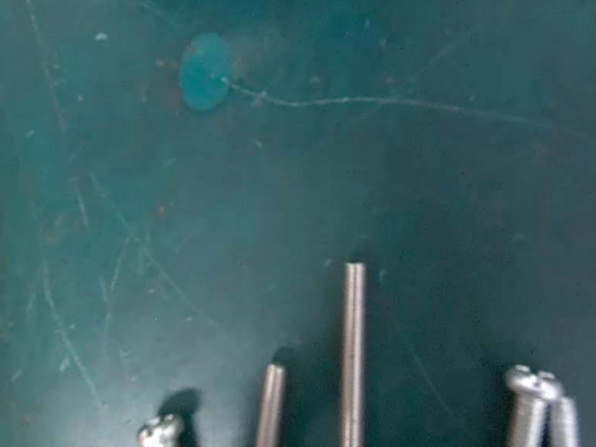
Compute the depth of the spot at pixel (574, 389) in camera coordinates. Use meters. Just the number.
0.100
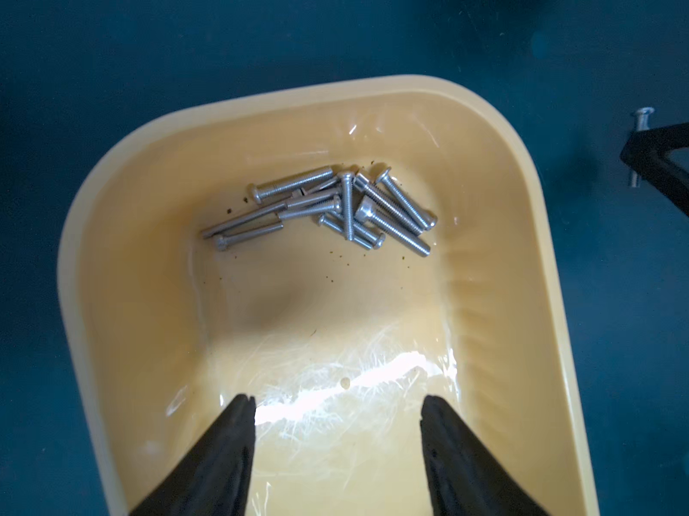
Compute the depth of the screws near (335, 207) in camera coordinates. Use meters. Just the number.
0.148
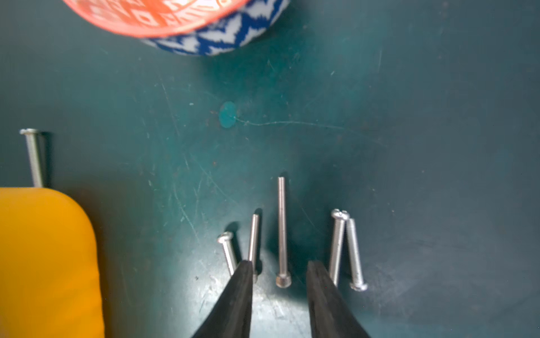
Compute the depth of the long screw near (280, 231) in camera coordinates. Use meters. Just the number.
0.109
